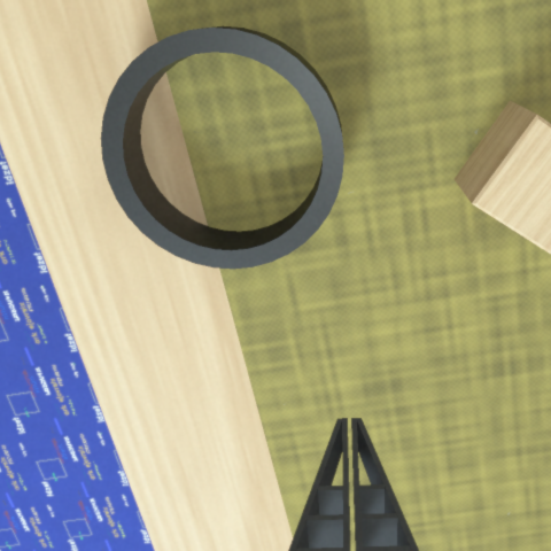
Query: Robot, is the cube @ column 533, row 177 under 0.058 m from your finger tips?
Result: no
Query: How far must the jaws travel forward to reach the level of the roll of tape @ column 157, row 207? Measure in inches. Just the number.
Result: 4.1
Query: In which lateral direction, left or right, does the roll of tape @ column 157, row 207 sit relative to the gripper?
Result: left
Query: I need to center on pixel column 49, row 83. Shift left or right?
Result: left
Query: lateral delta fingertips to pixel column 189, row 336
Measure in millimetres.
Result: left by 74
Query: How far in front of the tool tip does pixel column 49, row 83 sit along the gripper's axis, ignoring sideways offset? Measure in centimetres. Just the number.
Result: 11.9
